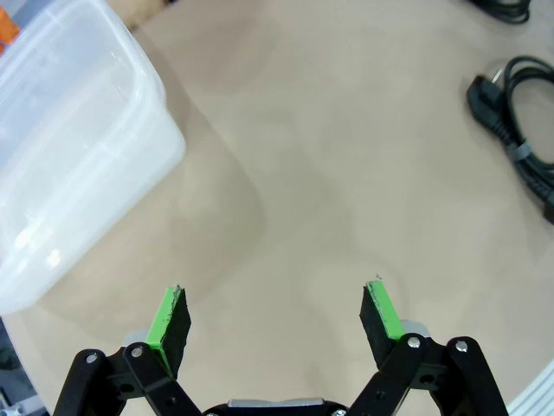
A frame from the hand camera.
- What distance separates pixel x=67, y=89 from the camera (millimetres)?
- Relative to the camera, pixel x=67, y=89 sits at a depth of 296 mm.
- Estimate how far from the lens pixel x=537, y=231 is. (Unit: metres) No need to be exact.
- The distance between the lens and pixel x=537, y=231 is 0.23 m.
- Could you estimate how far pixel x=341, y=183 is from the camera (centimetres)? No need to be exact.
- The z-distance from the camera to pixel x=341, y=183 is 26 cm.
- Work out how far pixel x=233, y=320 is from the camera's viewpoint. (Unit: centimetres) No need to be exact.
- Pixel x=233, y=320 sits 26 cm from the camera.
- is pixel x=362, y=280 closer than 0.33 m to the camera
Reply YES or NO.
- YES.
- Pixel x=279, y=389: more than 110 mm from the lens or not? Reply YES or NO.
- YES.
